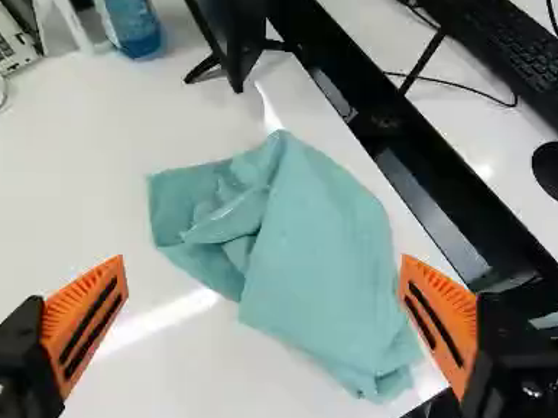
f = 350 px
(1) If you stood beside the camera facing the same way as the lens, which side is the keyboard seen at [512, 44] on, right or left?
A: left
B: right
Solution: B
(2) To move the keyboard seen at [512, 44] away from the middle of the image, do I slide it left or right?
A: left
B: right
Solution: B
